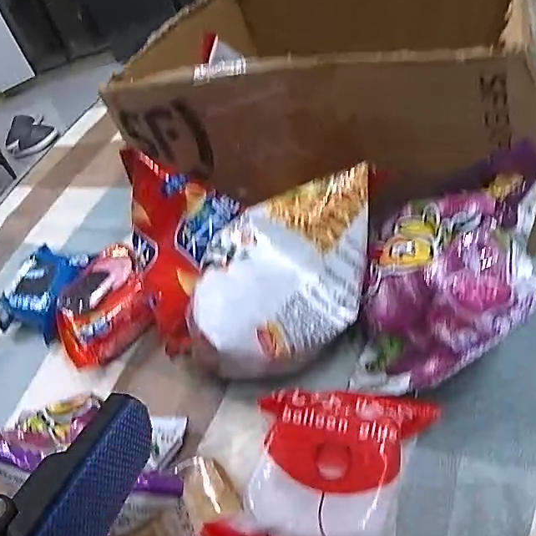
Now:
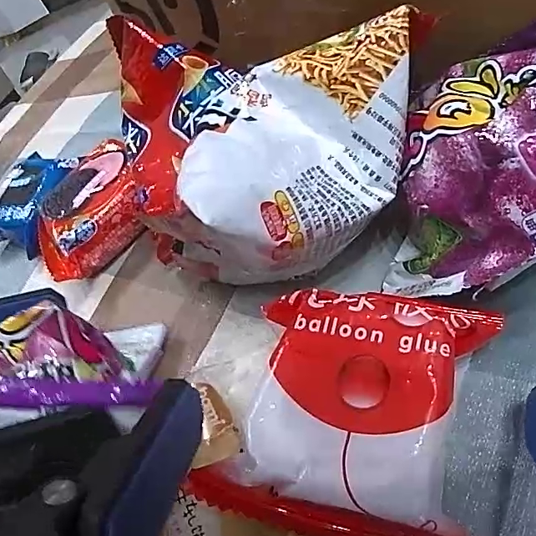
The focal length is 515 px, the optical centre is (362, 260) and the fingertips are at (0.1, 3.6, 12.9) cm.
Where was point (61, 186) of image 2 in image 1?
[76, 283]
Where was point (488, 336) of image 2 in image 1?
[428, 423]
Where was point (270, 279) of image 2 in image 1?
[260, 376]
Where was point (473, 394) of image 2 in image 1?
[418, 466]
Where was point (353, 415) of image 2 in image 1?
[325, 483]
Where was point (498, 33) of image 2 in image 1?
[441, 173]
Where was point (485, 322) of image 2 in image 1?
[424, 414]
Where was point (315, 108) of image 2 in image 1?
[295, 247]
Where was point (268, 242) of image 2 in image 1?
[262, 357]
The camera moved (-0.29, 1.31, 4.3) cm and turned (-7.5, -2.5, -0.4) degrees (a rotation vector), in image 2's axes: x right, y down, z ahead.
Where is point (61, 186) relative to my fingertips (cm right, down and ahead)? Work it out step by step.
In image 1: (76, 283)
Lens distortion: too large to triangulate
Estimated depth ≈ 20.1 cm
Right of the camera ≈ -13.6 cm
Down from the camera ≈ -3.3 cm
From the fingertips = (right, down, depth) - fingertips = (-13.6, -3.3, 20.1) - (0.1, 3.6, 12.9) = (-13.7, -6.9, 7.2) cm
Is that point where the fingertips would close? no
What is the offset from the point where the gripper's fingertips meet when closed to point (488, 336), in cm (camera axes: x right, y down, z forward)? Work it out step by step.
In image 1: (428, 423)
Lens distortion: small
Without the rotation = (428, 423) rotated by (7.5, 2.5, 0.4) degrees = (448, 353)
Disparity in x = 448 - 488 = -40 px
Pixels from centre = 448 - 362 = 86 px
Depth = (focal length × move right - pixels from centre × move ahead) / disparity = (515 × (-0.29) - 86 × 4.3) / (-40) = (-149.35 - 369.8) / (-40) = -519.15 / (-40) = 13.0 cm
Right of the camera = (x - centre x) × depth / focal length = (488 - 362) × 13.0 / 515 = 3.2 cm
Down from the camera = (y - centre y) × depth / focal length = (336 - 260) × 13.0 / 515 = 1.9 cm
From the fingertips = (right, down, depth) - fingertips = (3.2, 1.9, 13.0) - (0.1, 3.6, 12.9) = (3.1, -1.7, 0.1) cm
Is that point where the fingertips would close? maybe
